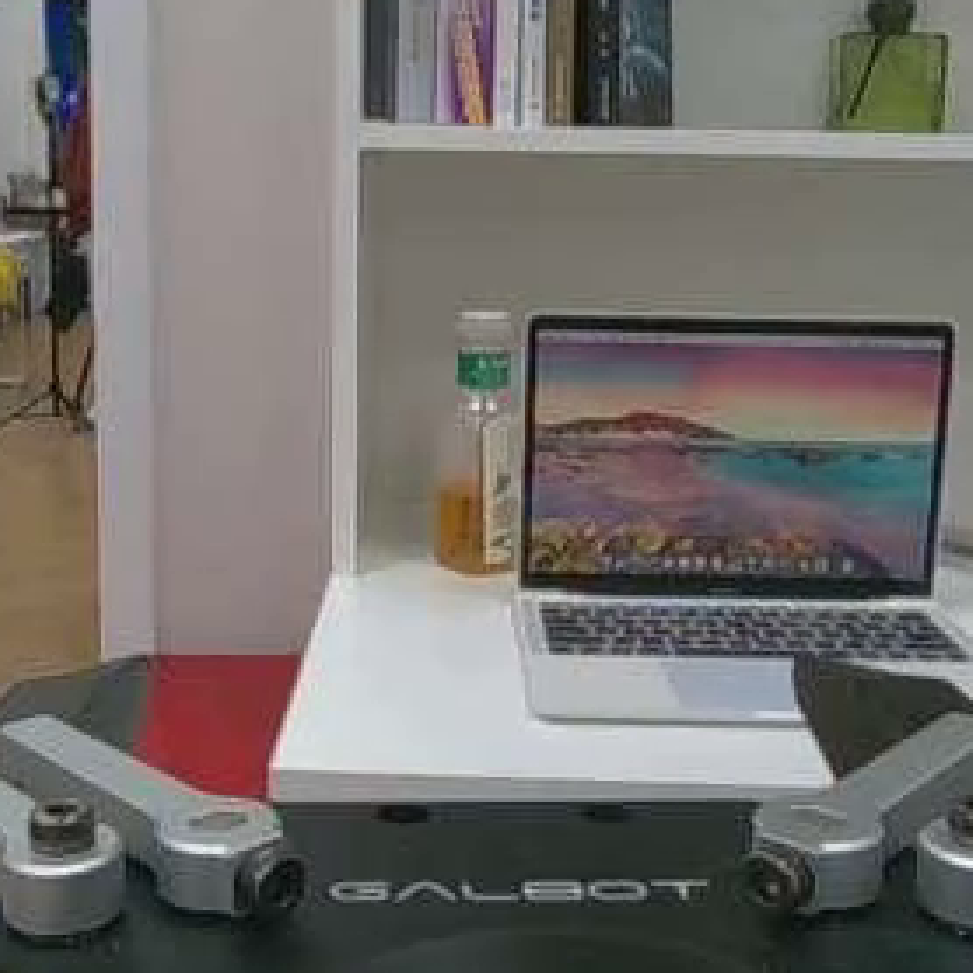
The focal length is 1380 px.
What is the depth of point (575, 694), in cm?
78.6
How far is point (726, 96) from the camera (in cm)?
117.8
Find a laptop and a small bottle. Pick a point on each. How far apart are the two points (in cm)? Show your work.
Laptop: at (729, 470), depth ≈ 94.3 cm
Small bottle: at (481, 484), depth ≈ 101.5 cm
Difference in the image plane ≈ 16.7 cm
Depth difference = 101.5 - 94.3 = 7.2 cm
Straight-line distance = √(difference in the image plane² + depth difference²) = √(16.7² + 7.2²) = 18.2 cm
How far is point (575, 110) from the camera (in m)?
1.02
